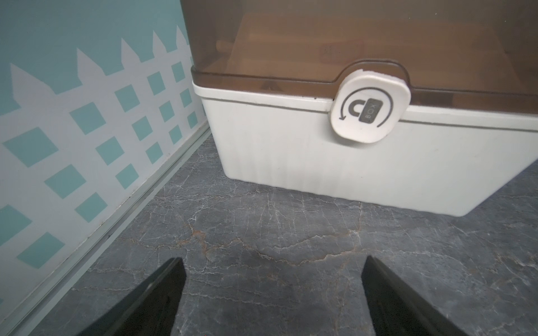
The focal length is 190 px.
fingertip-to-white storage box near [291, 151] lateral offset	Right 0.020 meters.
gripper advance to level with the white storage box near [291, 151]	0.112 meters.
